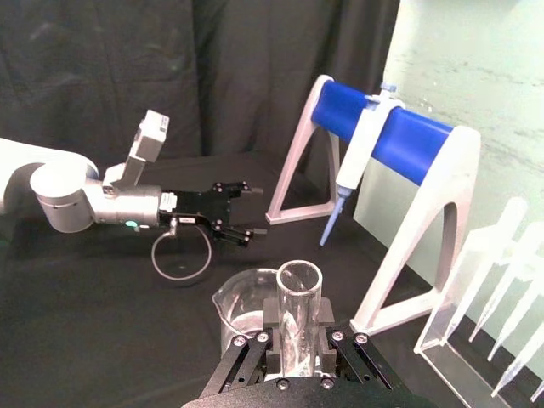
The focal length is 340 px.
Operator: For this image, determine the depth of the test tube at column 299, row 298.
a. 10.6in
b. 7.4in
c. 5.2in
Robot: c. 5.2in
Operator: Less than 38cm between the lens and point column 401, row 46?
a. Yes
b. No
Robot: b. No
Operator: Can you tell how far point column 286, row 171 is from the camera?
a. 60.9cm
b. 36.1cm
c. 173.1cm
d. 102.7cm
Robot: a. 60.9cm
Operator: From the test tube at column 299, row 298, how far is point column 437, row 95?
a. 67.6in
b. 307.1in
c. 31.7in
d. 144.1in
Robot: c. 31.7in
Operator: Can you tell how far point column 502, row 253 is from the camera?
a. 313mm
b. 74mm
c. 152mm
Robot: a. 313mm
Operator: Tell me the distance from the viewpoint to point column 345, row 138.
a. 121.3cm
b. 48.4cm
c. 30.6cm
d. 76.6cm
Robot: b. 48.4cm
